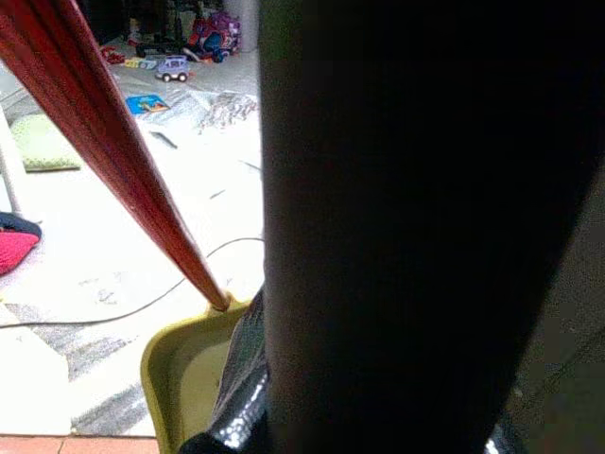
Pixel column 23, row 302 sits 39 in from the camera.
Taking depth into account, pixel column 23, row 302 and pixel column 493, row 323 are 48 in apart.
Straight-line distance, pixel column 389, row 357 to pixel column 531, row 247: 1 in.
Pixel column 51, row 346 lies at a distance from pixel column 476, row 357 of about 43 in.
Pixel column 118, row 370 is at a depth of 35 in.
